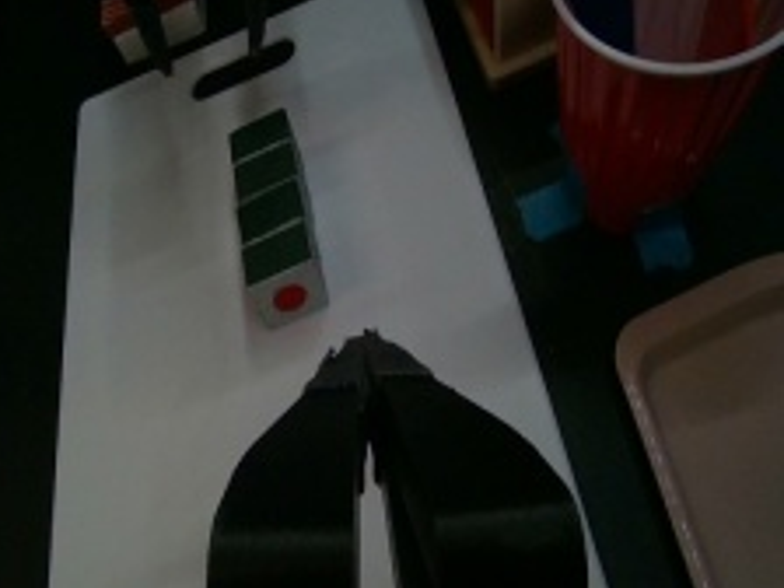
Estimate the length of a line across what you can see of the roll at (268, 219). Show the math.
Real span ≈ 4.0 cm
Edge pixels: (239, 225), (311, 212)
Span in pixels = sqrt((311 - 239)^2 + (225 - 212)^2) = 73 px
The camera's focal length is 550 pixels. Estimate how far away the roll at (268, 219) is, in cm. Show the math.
Depth = focal length * real span / span in pixels = 550 * 4.0 / 73 = 30.1 cm
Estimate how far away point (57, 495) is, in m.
0.304
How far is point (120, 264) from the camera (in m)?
0.360
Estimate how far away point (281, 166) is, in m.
0.305
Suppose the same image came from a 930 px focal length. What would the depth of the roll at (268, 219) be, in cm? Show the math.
Depth = focal length * real span / span in pixels = 930 * 4.0 / 73 = 51.0 cm
